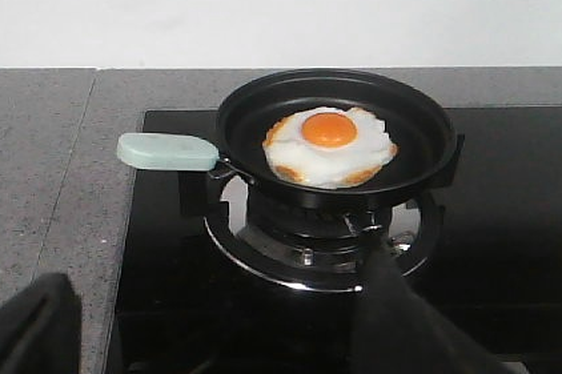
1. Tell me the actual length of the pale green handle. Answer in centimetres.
Roughly 6.2 centimeters.
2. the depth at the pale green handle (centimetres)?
Roughly 37.3 centimeters.
